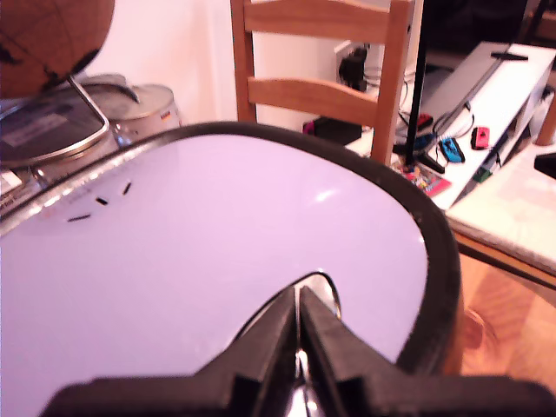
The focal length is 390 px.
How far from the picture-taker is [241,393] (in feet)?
0.20

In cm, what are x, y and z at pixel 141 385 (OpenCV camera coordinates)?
(-2.0, 2.6, 5.7)

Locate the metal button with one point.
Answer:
(327, 291)

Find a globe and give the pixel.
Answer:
[52, 36]

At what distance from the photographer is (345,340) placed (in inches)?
3.66

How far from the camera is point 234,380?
0.192 ft

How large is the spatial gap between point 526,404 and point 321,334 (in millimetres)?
50

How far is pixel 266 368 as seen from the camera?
3.21 inches

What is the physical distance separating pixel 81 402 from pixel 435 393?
4.9cm

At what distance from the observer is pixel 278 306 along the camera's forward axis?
114 millimetres

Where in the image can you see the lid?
[218, 261]

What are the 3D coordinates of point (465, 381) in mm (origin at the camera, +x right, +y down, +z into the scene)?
(26, 25, 55)

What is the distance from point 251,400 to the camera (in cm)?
6.6

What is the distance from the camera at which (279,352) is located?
0.300ft

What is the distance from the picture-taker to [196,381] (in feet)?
0.19
